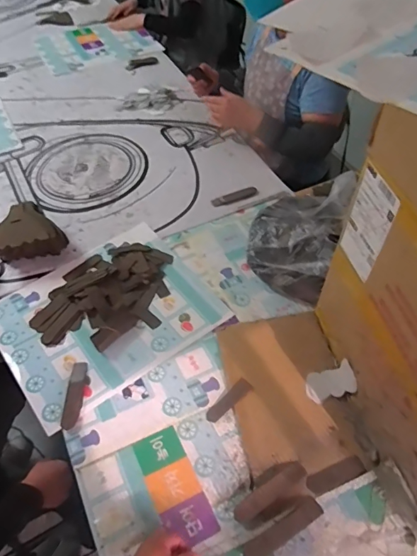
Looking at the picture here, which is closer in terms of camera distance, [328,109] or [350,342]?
[350,342]

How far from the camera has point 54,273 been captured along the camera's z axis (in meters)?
1.01

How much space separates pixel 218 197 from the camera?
1.16 metres

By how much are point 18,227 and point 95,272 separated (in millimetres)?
197

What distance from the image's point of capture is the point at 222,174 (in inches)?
48.41

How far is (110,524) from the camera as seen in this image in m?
0.66

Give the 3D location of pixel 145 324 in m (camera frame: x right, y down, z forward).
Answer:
(-0.138, 0.104, 0.912)

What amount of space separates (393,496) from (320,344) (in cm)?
31.2

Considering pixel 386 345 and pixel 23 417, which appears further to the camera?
pixel 23 417

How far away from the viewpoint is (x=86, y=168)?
1.27 metres

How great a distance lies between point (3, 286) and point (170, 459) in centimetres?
57.8

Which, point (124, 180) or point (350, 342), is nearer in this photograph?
point (350, 342)

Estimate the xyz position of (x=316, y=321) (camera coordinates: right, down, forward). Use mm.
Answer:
(232, 95, 891)

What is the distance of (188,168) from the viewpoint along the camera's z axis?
1254 millimetres

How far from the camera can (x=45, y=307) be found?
37.48 inches

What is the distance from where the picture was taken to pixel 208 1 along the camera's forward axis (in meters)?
1.83

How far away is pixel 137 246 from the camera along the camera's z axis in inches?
41.12

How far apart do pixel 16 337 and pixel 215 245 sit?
0.50m

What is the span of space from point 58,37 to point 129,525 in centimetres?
187.4

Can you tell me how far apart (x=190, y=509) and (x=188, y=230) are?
66.1 cm

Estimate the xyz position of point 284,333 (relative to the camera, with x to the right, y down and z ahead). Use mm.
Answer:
(162, 119, 878)

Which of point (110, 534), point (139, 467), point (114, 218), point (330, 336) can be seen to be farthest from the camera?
point (114, 218)

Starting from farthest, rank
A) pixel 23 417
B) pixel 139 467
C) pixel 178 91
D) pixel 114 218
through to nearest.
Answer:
pixel 178 91 → pixel 23 417 → pixel 114 218 → pixel 139 467
